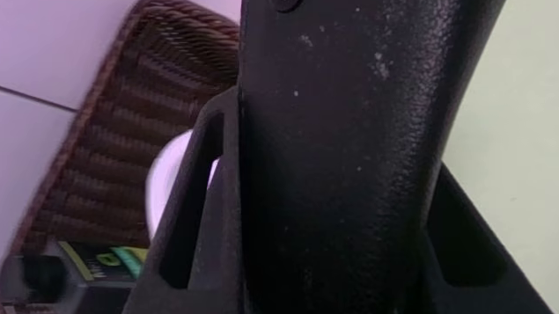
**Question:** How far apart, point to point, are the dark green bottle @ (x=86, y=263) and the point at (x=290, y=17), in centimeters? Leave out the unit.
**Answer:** 37

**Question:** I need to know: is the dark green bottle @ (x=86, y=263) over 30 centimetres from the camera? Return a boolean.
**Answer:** true

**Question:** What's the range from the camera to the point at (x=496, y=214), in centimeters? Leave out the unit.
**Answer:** 34

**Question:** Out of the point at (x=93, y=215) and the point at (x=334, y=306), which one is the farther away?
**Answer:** point at (x=93, y=215)

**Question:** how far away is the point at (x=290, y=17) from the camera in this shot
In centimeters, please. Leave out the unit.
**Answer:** 9

